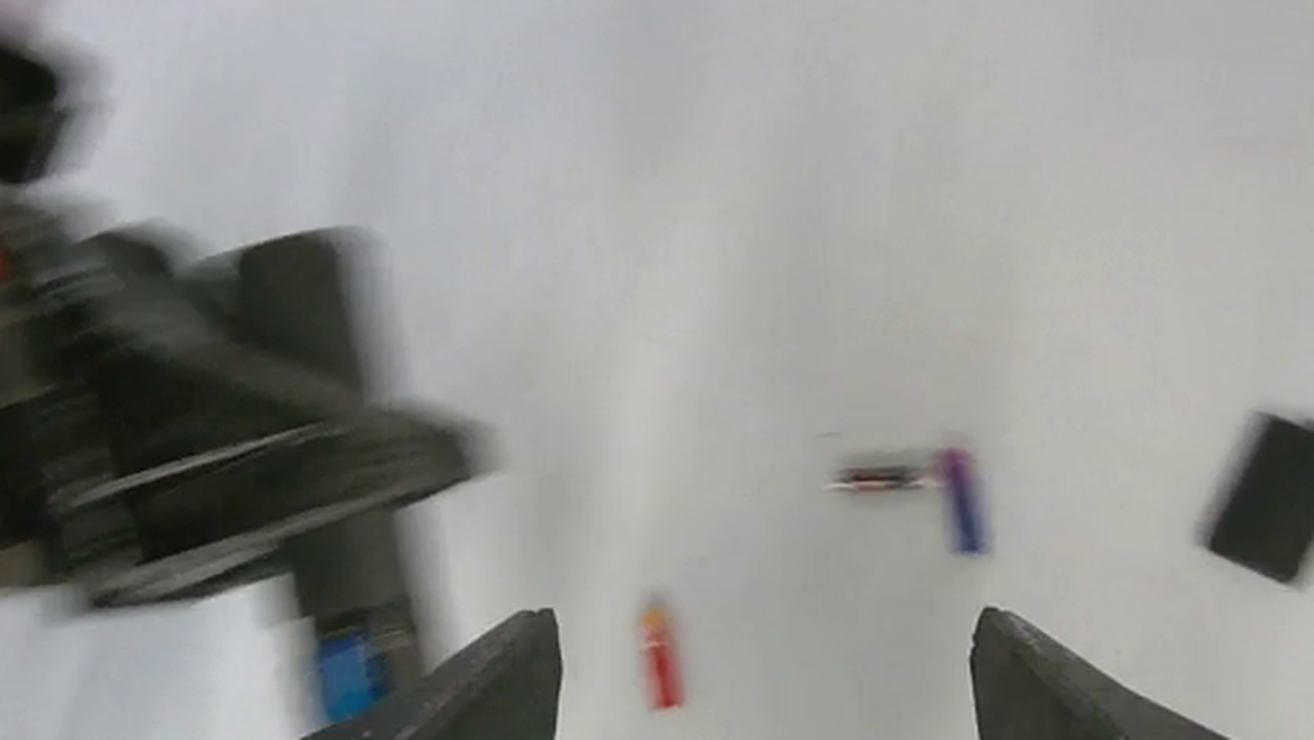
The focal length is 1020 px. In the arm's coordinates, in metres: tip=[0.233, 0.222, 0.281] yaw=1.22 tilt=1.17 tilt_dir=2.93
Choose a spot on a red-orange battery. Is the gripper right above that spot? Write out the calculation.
Red-orange battery: at (666, 684)
Where the gripper would land: (987, 731)
Error right in the image ≈ -0.130 m
Error up in the image ≈ 0.023 m
Image right, in the arm's axes = (cos(yaw), sin(yaw)) = (cos(1.22), sin(1.22)) = (0.344, 0.939)
Image up, in the arm's axes = (-sin(yaw), cos(yaw)) = (-0.939, 0.344)
Move = error right · image right + error up · image up = -0.130 · (0.344, 0.939) + 0.023 · (-0.939, 0.344) = (-0.066, -0.114) m
New position = tip + move = (0.233, 0.222) + (-0.066, -0.114) = (0.167, 0.108) m
Length of the move = √((-0.066)² + (-0.114)²) = 0.132 m
Lined up (within 0.02 m)? 0.132 ≥ 0.02, so no
